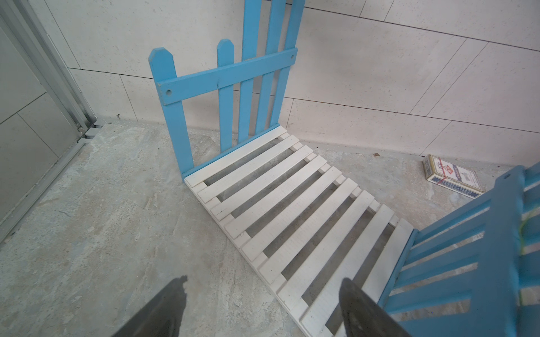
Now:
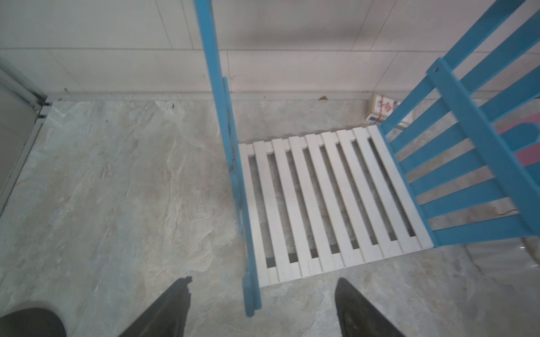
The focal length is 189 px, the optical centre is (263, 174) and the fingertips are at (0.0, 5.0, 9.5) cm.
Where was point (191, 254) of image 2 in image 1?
[255, 326]
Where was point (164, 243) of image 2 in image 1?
[218, 305]
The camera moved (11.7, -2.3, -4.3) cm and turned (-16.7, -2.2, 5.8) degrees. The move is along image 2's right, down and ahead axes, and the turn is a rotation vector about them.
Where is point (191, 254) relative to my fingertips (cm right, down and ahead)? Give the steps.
Match in image 1: (255, 326)
Lens distortion: small
Without the rotation = (255, 326) rotated by (16.7, 2.2, -5.8) degrees = (273, 251)
Shift in x = 273 - 191 = 82 px
Pixels from centre = 273 - 263 = 10 px
Depth = (focal length * move right - pixels from centre * move ahead) / shift = (189 * 11.7 - 10 * (-4.3)) / 82 = (2211.3 - (-43)) / 82 = 2254.3 / 82 = 27.5 cm
Right of the camera ≈ -10.5 cm
Down from the camera ≈ 10.8 cm
From the fingertips = (right, down, depth) - fingertips = (-10.5, 10.8, 27.5) - (0.0, 5.0, 9.5) = (-10.5, 5.8, 18.0) cm
Between the fingers? no
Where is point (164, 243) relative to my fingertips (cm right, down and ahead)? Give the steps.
Match in image 1: (218, 305)
Lens distortion: small
Without the rotation = (218, 305) rotated by (16.7, 2.2, -5.8) degrees = (240, 238)
Shift in x = 240 - 164 = 76 px
Pixels from centre = 240 - 263 = -23 px
Depth = (focal length * move right - pixels from centre * move ahead) / shift = (189 * 11.7 - (-23) * (-4.3)) / 76 = (2211.3 - 98.9) / 76 = 2112.4 / 76 = 27.8 cm
Right of the camera ≈ -14.7 cm
Down from the camera ≈ 9.5 cm
From the fingertips = (right, down, depth) - fingertips = (-14.7, 9.5, 27.8) - (0.0, 5.0, 9.5) = (-14.7, 4.5, 18.3) cm
Between the fingers? no
